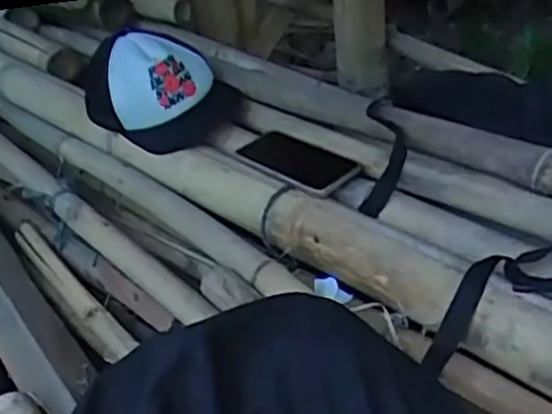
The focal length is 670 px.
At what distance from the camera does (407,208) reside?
766mm

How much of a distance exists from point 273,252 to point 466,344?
26.2 centimetres

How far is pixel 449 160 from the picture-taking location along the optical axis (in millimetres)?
751

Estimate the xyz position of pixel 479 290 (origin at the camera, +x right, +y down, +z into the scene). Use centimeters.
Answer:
(20.1, 8.2, 67.0)

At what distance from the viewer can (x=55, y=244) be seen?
3.270 feet

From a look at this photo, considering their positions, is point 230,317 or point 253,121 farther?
point 253,121

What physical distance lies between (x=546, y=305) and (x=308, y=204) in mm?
276

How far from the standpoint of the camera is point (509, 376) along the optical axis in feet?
2.110

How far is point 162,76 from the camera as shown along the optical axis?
97.9 cm

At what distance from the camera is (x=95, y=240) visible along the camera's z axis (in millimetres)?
913

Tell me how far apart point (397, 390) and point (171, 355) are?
15.9cm

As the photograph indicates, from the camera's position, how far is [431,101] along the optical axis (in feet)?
2.604

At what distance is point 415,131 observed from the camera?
778 millimetres

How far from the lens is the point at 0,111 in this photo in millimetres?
1292

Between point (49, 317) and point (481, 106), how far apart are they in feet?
1.890

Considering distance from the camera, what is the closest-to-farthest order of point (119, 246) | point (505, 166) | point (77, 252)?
point (505, 166)
point (119, 246)
point (77, 252)

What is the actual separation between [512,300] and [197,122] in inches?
20.24

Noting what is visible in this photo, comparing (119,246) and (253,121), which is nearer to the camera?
(119,246)

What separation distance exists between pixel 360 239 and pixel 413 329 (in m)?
0.110

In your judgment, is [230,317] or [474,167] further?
[474,167]

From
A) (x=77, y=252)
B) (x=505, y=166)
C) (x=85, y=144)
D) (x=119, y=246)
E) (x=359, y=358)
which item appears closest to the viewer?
(x=359, y=358)

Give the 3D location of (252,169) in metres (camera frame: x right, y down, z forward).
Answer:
(-0.030, -0.049, 0.860)

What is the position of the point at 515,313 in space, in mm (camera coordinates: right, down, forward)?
(222, 99, 632)
